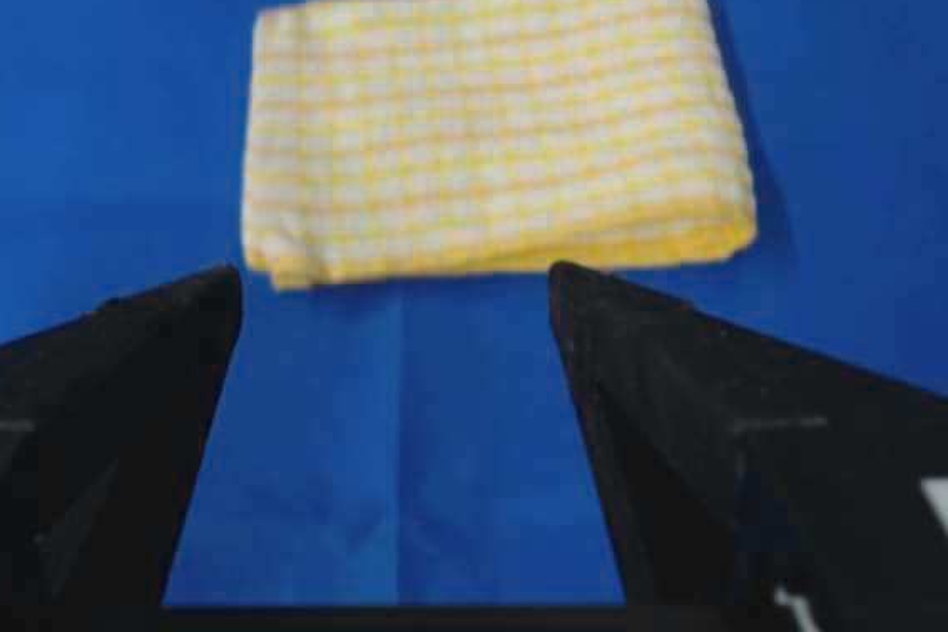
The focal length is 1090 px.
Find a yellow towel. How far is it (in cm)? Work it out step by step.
Position in the image: (522, 129)
Endpoints: (246, 149), (735, 114)
Size in pixels = sqrt((735 - 246)^2 + (149 - 114)^2) = 490 px
True size ≈ 18.4 cm
Distance from the camera = focal length * true size / size in pixels = 1090 * 18.4 / 490 = 40.9 cm
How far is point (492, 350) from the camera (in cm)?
36.8
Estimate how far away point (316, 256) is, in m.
0.386
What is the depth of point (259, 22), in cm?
46.7
